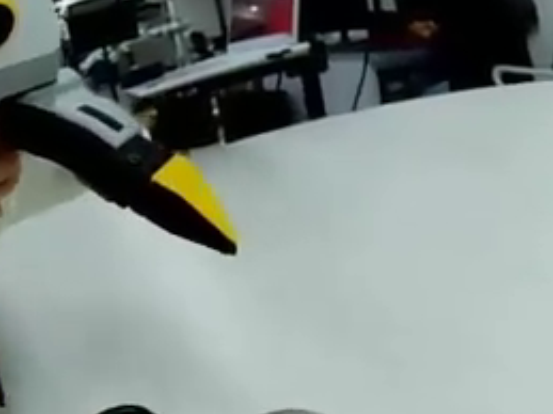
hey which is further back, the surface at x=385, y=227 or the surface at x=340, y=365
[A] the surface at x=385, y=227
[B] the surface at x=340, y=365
A
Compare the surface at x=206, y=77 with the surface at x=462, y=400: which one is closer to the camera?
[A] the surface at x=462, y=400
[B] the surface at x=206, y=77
A
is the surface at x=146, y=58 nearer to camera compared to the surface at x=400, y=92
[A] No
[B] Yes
A
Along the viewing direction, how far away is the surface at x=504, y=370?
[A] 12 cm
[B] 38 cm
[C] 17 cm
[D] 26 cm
C
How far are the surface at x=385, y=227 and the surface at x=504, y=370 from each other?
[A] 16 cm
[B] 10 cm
A
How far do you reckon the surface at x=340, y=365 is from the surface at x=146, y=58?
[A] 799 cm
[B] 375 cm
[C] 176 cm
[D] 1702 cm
B
